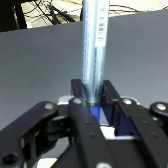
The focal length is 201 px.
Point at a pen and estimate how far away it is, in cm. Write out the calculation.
Location: (95, 39)
Edge pixels: (83, 49), (106, 51)
Span in the image = sqrt((106 - 83)**2 + (51 - 49)**2) = 23 px
True span ~ 1.7 cm
Distance from the camera = focal length * true span / span in the image = 201 * 1.7 / 23 = 14.9 cm
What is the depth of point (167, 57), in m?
0.38
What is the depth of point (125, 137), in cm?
9.8
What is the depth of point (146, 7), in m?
1.50
